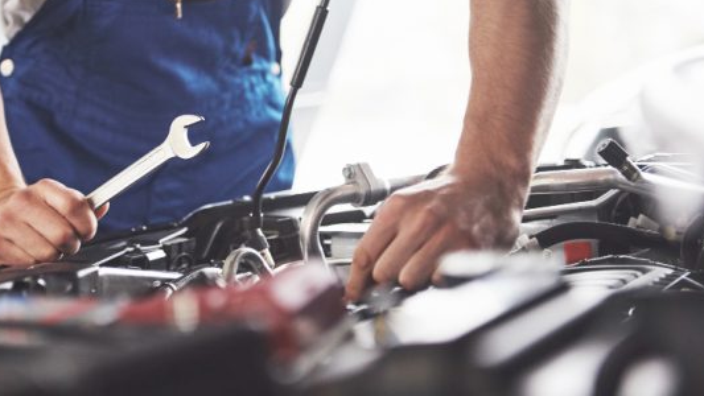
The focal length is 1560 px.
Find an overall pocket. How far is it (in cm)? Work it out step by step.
Position in the image: (164, 42)
Edge pixels: (75, 52), (246, 33)
Apparent size = sqrt((246 - 75)**2 + (52 - 33)**2) = 172 px
Actual size ~ 19.6 cm
Depth = focal length * actual size / apparent size = 1560 * 19.6 / 172 = 177.8 cm
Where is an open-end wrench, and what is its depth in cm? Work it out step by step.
Position in the image: (151, 160)
Edge pixels: (90, 203), (204, 119)
Apparent size = sqrt((204 - 90)**2 + (203 - 119)**2) = 142 px
Actual size ~ 12.8 cm
Depth = focal length * actual size / apparent size = 1560 * 12.8 / 142 = 140.6 cm
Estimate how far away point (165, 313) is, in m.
0.989
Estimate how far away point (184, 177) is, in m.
1.782
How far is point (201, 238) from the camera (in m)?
1.529
